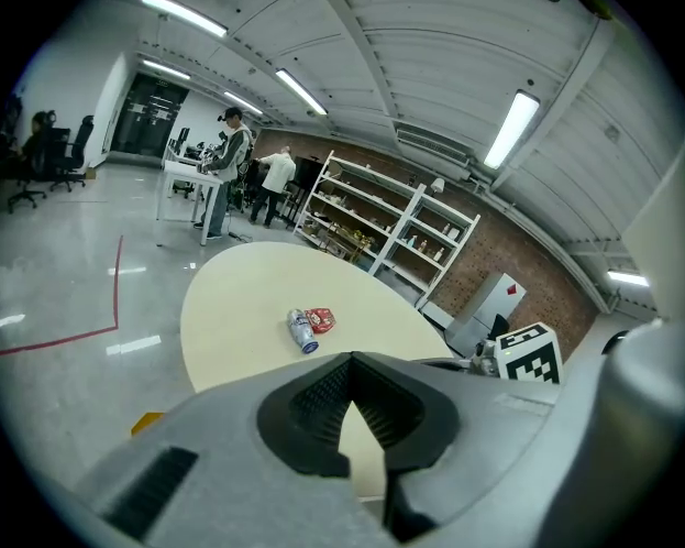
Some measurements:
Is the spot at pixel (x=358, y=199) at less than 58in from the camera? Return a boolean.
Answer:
False
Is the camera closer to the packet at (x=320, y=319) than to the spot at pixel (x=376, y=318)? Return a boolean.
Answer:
True
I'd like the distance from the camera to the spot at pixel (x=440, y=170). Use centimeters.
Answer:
247.6cm.
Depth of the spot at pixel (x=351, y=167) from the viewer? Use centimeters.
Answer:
305.4cm.
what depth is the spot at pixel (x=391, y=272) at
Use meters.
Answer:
3.296m.
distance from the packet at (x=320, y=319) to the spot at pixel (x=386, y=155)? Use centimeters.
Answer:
397.9cm.
